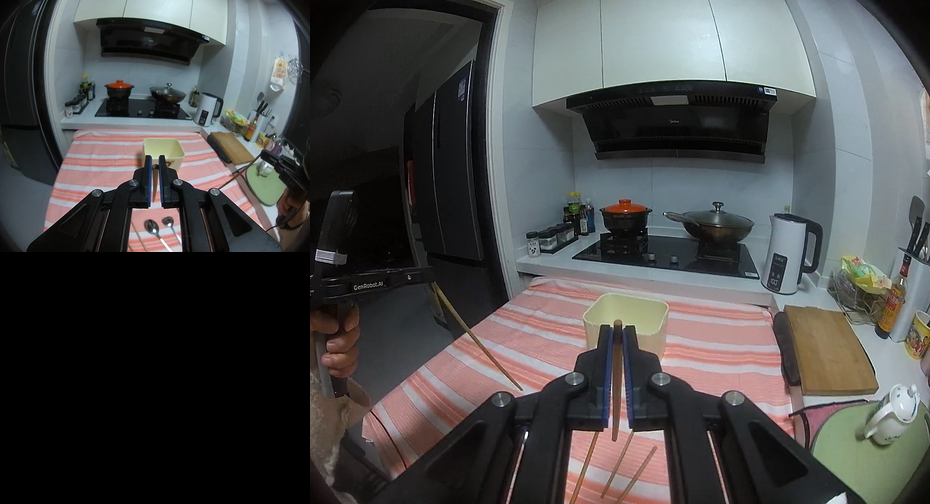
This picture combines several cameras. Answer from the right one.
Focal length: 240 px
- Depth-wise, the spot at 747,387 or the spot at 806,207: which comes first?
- the spot at 747,387
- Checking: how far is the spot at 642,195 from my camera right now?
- approx. 129 cm
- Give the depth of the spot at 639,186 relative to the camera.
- approx. 128 cm
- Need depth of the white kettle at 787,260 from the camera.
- approx. 59 cm
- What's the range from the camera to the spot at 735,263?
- approx. 88 cm
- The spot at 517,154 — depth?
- approx. 92 cm
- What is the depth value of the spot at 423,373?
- approx. 43 cm
